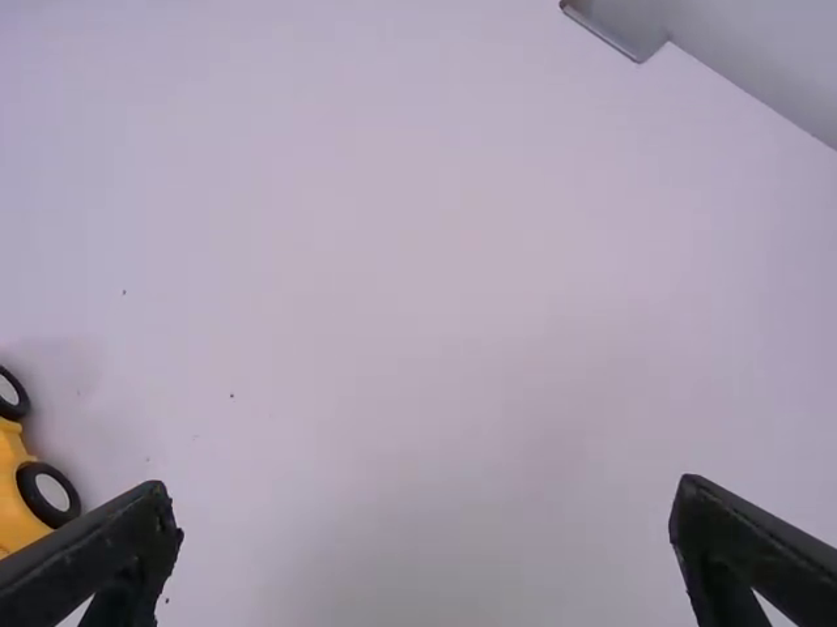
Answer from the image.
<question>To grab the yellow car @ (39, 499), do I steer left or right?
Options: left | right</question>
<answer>left</answer>
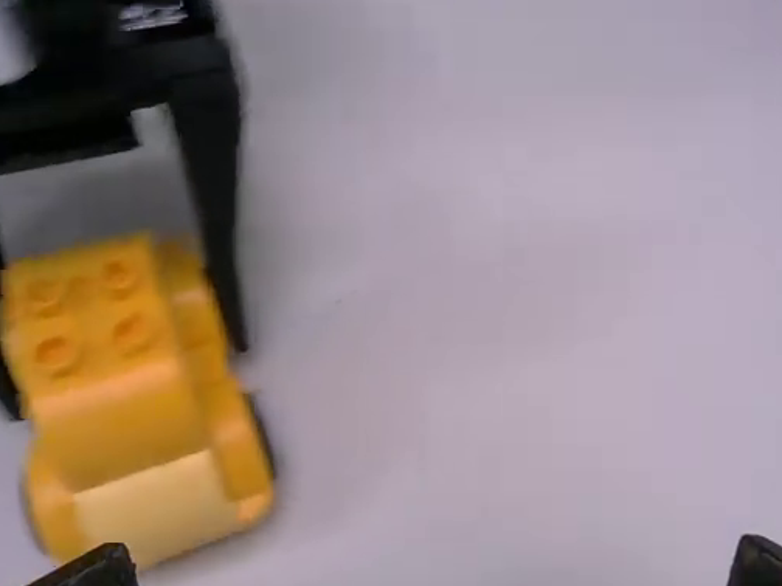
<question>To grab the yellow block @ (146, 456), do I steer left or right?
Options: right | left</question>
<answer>left</answer>
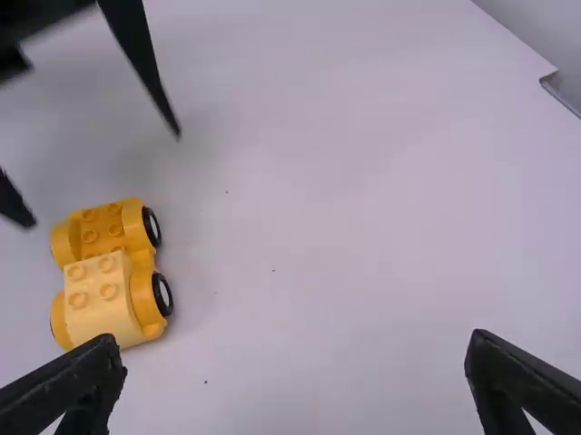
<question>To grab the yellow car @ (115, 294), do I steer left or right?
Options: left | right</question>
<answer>left</answer>
